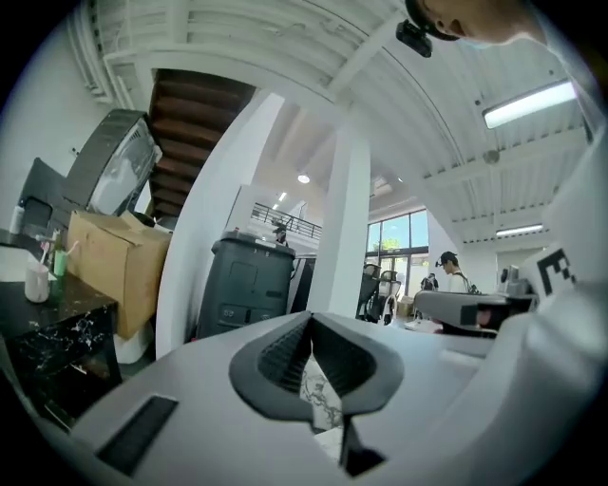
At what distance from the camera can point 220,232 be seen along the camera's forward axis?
4.997ft

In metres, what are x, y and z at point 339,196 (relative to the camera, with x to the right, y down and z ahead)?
(0.217, -0.305, 0.900)

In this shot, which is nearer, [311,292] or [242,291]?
[242,291]

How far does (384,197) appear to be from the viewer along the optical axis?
18.105 ft

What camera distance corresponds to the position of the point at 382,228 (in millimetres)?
6375

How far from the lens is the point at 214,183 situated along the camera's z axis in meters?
0.743

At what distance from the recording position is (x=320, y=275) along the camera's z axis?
854mm

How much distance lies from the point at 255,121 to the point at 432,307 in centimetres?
152.9

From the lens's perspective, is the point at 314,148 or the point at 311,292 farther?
the point at 314,148

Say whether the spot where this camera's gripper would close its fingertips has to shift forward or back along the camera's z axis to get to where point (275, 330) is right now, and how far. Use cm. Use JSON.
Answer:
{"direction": "back", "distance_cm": 3.5}

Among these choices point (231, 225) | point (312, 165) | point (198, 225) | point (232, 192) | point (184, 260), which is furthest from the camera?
point (312, 165)

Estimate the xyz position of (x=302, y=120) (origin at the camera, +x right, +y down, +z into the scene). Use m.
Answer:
(-0.108, -3.377, 3.233)

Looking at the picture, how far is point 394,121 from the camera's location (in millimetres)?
1123

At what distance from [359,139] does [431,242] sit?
4973 mm

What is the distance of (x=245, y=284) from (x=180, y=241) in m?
0.434

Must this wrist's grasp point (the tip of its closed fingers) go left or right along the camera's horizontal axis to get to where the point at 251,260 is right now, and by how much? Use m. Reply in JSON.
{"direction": "left", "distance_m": 0.347}

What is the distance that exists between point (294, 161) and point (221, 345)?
18.467ft

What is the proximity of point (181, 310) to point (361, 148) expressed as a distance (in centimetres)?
172.5

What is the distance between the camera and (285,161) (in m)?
4.856

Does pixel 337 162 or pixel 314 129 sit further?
pixel 314 129

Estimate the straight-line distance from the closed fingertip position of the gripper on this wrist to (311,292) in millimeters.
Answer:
838

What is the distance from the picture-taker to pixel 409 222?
5227mm

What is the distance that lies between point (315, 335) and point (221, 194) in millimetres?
1227

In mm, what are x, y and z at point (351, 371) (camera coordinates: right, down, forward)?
(25, 72, 61)

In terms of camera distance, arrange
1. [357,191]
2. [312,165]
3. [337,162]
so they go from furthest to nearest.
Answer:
[312,165] > [337,162] > [357,191]

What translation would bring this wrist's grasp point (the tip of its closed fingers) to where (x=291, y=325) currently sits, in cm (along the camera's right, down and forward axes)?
(-1.8, 0.0, -2.5)

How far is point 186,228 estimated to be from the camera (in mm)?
626
